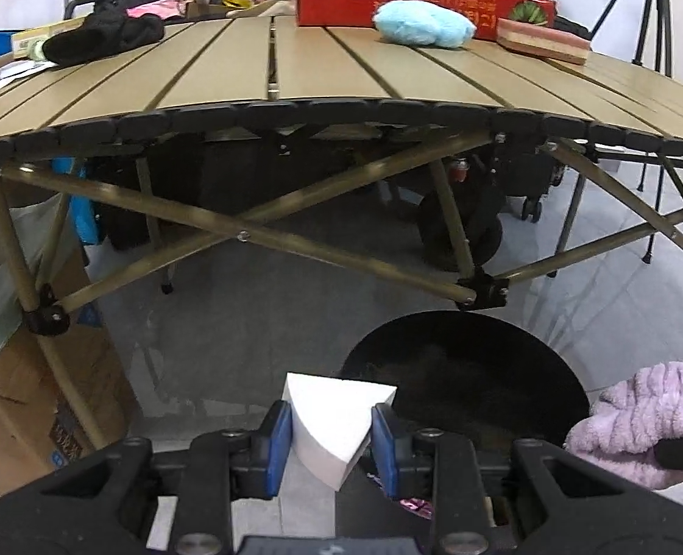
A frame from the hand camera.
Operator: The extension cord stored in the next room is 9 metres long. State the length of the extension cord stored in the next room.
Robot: 9 metres
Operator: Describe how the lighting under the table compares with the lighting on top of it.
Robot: Dimmer underneath, brighter on top
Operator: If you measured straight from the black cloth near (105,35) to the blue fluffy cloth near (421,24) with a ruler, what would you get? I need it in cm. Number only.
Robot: 28.9
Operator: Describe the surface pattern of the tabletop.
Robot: Parallel tan slats with dark gaps
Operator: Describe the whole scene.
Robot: A gripper with blue-padded fingers holds a white wedge-shaped piece in front of a folding slatted table. A round black container sits on the grey floor below, with a fluffy purple item to its right and a cardboard box at the left. Various items, including a light blue bundle and something red, rest on the tabletop.
